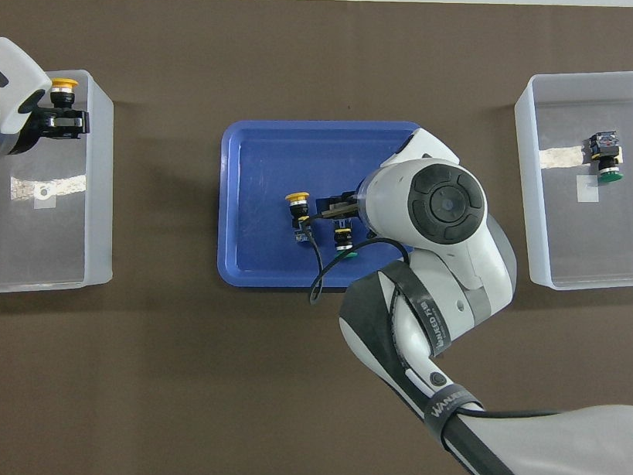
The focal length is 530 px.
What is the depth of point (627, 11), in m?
0.930
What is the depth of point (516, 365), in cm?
85.1
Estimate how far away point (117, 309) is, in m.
0.850
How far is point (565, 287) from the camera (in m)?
0.858
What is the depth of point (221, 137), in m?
0.889
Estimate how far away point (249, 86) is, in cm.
90.4
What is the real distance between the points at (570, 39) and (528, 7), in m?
0.093
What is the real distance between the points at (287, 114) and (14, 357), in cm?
58.0
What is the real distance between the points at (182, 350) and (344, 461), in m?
0.309
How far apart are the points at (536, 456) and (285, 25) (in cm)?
77.6
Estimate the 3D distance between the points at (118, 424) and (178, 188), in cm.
38.1
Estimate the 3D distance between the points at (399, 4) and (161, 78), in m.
0.434
